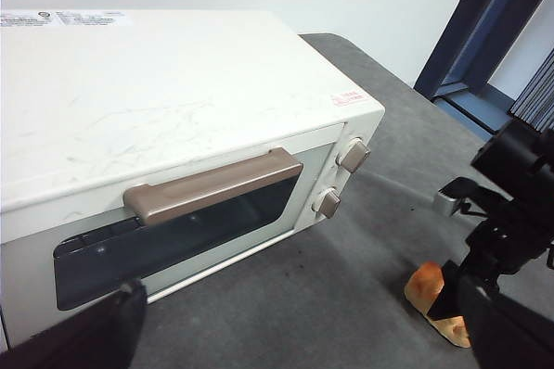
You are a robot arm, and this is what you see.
Input: Trimming one side off the image so that the handle is cut out, which side goes, the left or right?
Output: Left.
Input: Is a small leftward camera yaw a good way to centre the handle?
Output: Yes.
